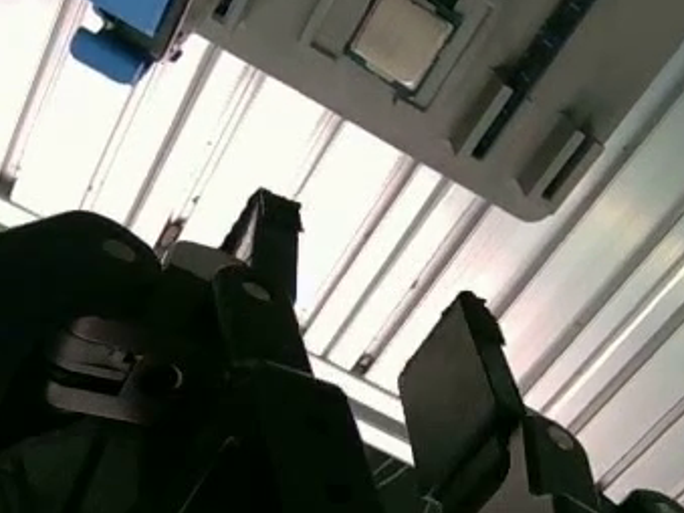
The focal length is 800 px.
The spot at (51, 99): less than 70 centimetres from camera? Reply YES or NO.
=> YES.
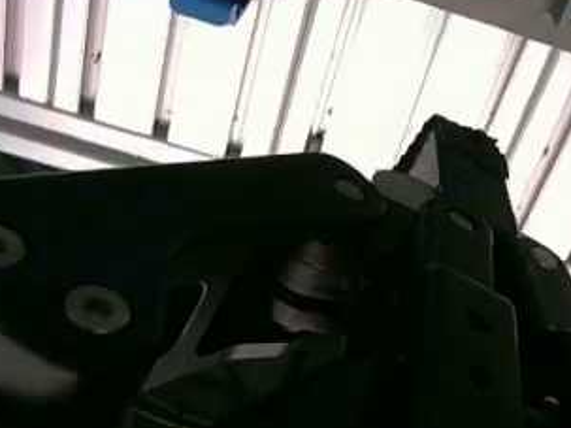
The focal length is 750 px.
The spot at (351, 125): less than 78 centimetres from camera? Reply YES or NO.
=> YES.
